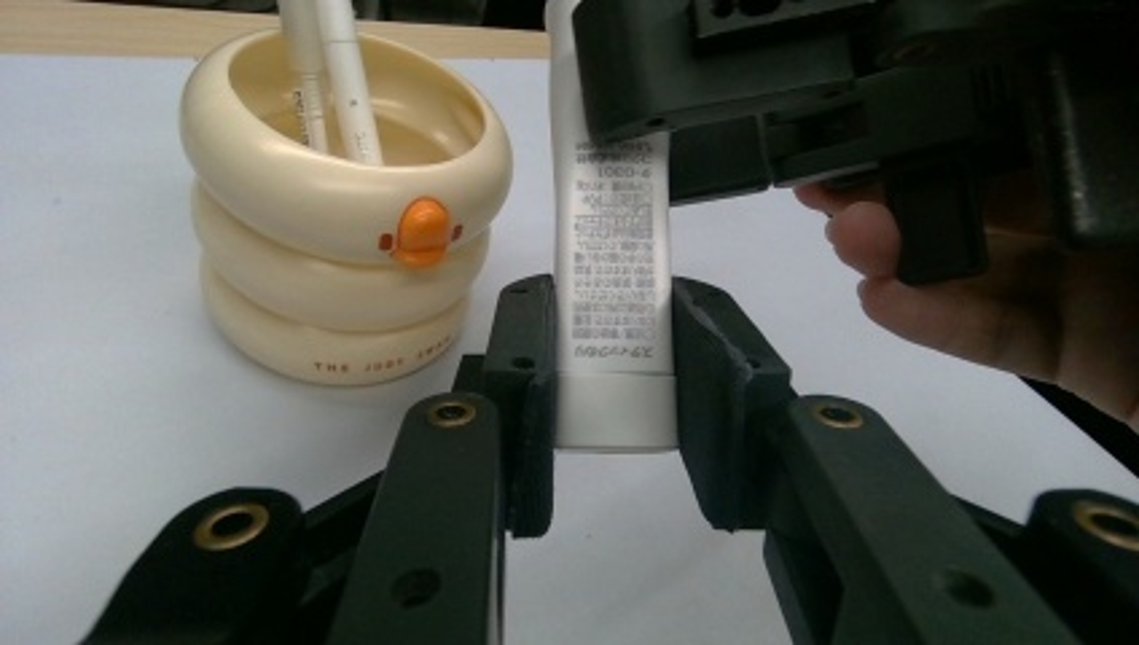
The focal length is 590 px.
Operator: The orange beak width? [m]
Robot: about 0.015 metres
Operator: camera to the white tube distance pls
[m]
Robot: about 0.094 metres
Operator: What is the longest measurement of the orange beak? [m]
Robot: about 0.020 metres
